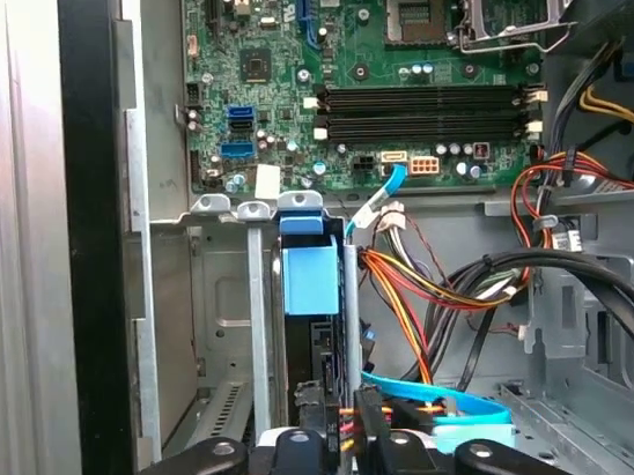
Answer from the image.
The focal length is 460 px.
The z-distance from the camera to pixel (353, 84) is 12.4 inches.
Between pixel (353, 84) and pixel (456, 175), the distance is 3.7 inches.
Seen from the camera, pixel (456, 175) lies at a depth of 12.5 inches.
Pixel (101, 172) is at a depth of 6.2 inches.
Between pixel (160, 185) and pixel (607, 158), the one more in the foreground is pixel (160, 185).
